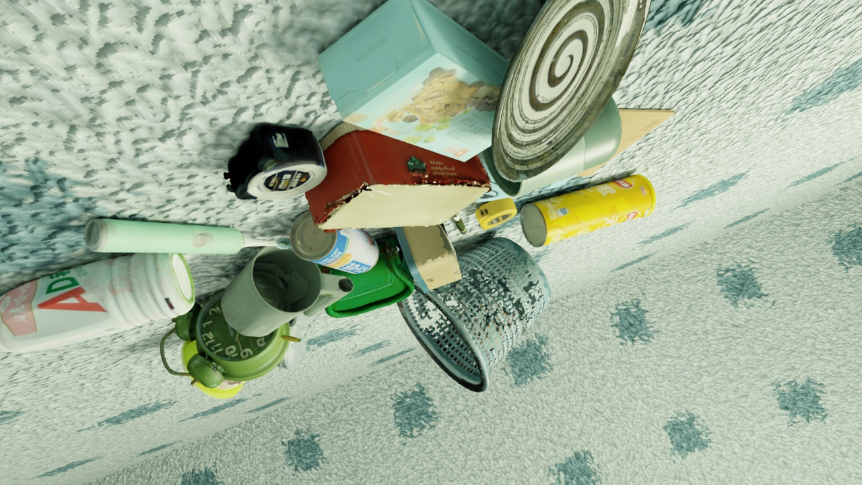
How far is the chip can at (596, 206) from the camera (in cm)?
96.4
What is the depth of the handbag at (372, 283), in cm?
82.5
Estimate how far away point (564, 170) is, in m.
0.527
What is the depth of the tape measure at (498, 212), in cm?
84.5
